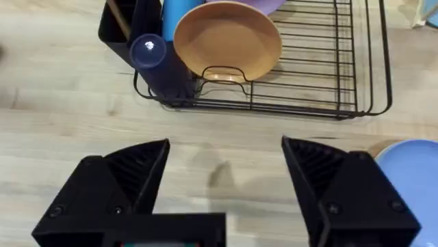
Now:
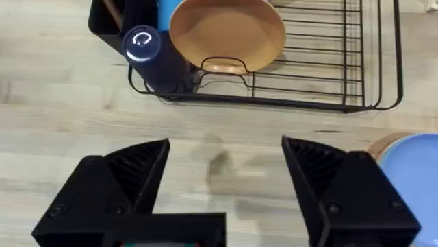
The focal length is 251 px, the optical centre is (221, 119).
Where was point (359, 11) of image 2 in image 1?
[350, 26]
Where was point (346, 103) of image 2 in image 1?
[340, 109]
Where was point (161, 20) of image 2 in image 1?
[165, 31]
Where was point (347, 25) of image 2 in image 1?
[339, 38]
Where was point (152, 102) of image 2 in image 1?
[154, 109]
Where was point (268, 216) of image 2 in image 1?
[266, 220]
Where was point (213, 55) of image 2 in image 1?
[214, 65]
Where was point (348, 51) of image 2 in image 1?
[340, 62]
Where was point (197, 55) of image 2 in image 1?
[198, 65]
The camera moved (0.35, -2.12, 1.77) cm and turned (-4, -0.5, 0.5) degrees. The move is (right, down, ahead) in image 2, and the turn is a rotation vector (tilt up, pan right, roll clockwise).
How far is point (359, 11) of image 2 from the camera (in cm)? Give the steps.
In image 1: (350, 26)
Lens distortion: small
Corrected for the turn = (350, 26) rotated by (4, 0.5, -0.5) degrees = (356, 4)
Parallax in y = 4 − 11 = -7 px, too small to triangulate
Depth ≈ 47.6 cm
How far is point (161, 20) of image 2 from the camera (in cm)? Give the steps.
In image 1: (165, 31)
Lens distortion: small
Corrected for the turn = (165, 31) rotated by (4, 0.5, -0.5) degrees = (165, 11)
Parallax in y = 11 − 20 = -9 px, too small to triangulate
Depth ≈ 41.2 cm
